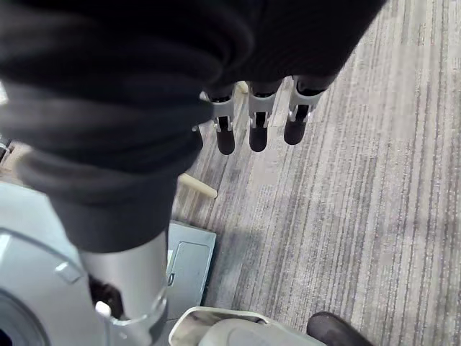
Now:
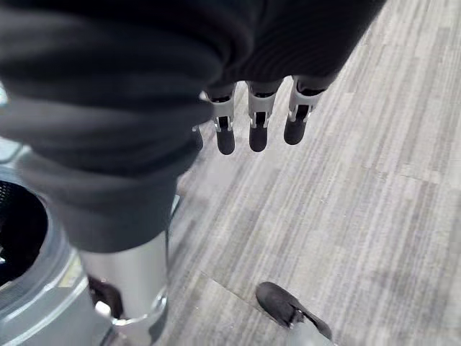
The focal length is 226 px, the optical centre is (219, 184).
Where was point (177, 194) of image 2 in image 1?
[213, 232]
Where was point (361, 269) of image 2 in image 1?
out of view
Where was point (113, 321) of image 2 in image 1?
on the gripper
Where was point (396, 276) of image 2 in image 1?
out of view
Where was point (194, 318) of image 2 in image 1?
out of view
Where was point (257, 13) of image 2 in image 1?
on the gripper
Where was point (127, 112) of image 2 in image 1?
on the gripper
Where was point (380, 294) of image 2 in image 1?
out of view
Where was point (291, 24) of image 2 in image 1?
on the gripper
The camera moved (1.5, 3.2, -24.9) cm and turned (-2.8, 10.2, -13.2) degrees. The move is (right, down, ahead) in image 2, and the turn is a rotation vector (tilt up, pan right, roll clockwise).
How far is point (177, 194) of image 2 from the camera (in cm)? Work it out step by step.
Match in image 1: (213, 232)
Lens distortion: small
With the camera's turn undone = (213, 232) rotated by (2.8, -10.2, 13.2) degrees = (163, 214)
Disparity in y = 214 - 194 = 20 px
Pixels from centre = 214 - 184 = 30 px
Depth = (focal length × move down - pixels from centre × move ahead) / disparity = (226 × 3.2 - 30 × (-24.9)) / 20 = (723.2 - (-747)) / 20 = 1470.2 / 20 = 73.5 cm
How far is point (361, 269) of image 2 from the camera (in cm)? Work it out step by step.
Match in image 1: out of view, so can't triangulate
Estimated depth ≈ 48.8 cm
